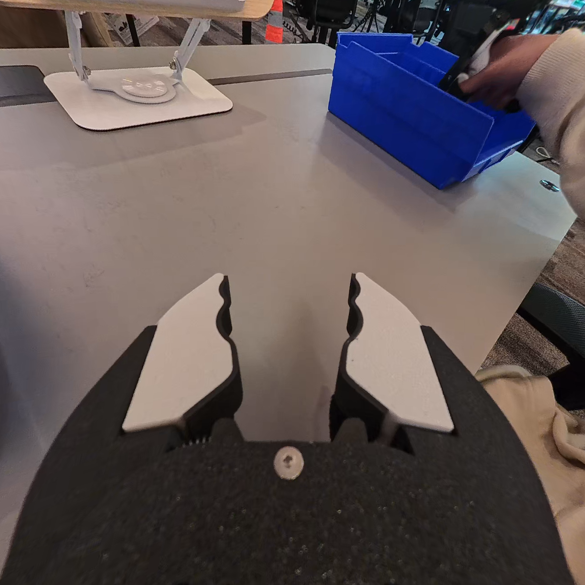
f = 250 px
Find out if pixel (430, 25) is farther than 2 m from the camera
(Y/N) Y
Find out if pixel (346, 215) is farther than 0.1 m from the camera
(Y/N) Y
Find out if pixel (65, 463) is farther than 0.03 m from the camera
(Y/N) Y
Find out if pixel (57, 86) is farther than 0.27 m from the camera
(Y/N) Y
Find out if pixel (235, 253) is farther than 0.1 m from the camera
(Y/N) Y
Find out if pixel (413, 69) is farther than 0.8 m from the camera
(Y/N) N
